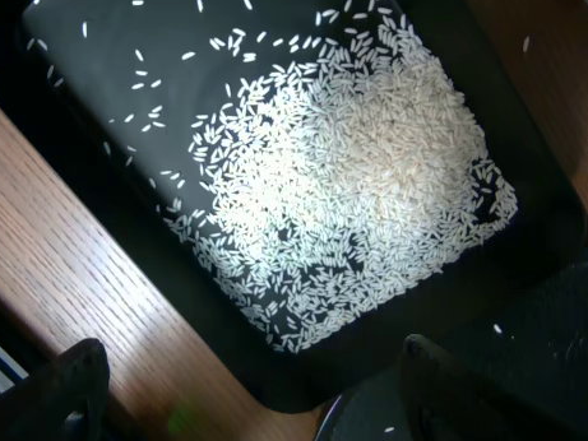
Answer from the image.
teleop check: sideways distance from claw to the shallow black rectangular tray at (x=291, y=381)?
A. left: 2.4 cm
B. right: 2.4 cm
B
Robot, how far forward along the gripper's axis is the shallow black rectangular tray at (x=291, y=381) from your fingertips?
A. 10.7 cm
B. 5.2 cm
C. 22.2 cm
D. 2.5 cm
A
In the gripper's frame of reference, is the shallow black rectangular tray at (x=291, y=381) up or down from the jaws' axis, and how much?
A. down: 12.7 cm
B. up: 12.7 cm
A
